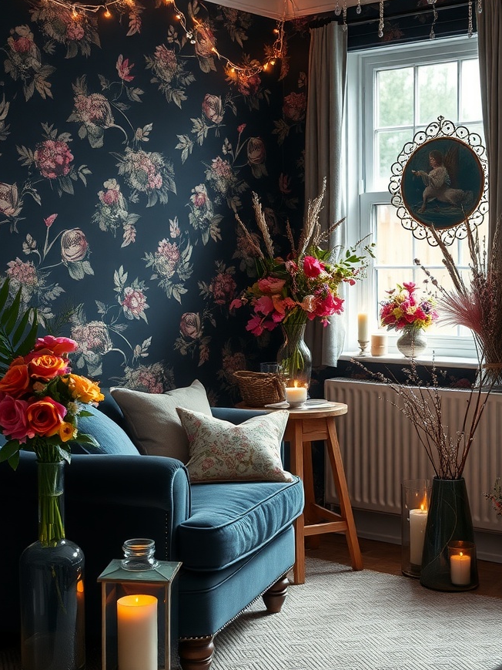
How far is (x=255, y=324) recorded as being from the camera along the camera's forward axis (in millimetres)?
4175

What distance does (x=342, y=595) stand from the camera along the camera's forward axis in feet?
12.2

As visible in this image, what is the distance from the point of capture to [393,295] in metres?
4.53

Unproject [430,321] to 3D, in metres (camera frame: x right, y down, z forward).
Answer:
(0.87, -0.07, 4.35)

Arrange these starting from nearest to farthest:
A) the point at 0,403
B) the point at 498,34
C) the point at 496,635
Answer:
the point at 0,403
the point at 496,635
the point at 498,34

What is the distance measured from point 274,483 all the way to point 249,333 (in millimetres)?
1442

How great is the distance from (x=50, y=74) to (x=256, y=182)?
137cm

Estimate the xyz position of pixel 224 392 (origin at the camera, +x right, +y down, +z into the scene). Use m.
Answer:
(-0.14, 0.29, 4.63)

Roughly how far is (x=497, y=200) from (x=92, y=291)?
6.11ft

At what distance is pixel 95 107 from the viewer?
3928 millimetres

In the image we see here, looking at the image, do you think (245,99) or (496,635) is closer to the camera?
(496,635)

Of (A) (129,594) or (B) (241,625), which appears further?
(B) (241,625)

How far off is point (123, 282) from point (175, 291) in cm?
34

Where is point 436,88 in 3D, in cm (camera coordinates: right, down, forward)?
(94, -125, 451)

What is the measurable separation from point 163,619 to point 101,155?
2.11 meters

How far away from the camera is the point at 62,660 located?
9.03 ft

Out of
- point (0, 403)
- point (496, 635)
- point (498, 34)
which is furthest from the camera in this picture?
point (498, 34)

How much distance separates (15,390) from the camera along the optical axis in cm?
267

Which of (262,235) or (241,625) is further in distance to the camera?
(262,235)

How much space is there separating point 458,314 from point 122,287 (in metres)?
1.53

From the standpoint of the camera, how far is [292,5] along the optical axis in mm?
4755

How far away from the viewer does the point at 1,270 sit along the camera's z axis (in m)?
3.59

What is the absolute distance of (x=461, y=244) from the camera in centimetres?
448
